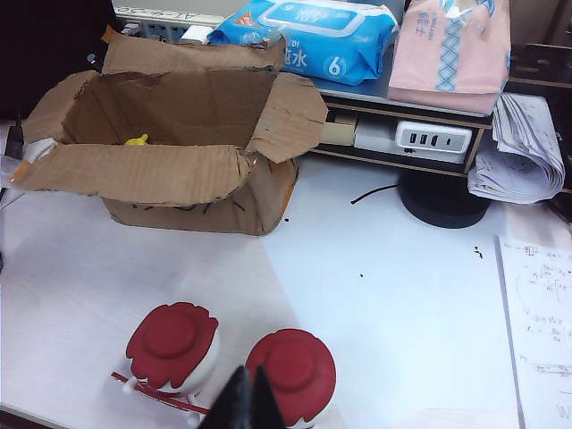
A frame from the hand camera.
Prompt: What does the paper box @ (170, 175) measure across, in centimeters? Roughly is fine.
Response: 20 cm wide.

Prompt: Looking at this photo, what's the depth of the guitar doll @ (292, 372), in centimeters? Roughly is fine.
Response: The camera is 27 cm from the guitar doll @ (292, 372).

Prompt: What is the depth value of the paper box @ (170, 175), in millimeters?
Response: I'd say 339 mm.

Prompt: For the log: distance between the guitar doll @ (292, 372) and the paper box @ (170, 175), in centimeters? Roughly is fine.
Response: I'd say 18 cm.

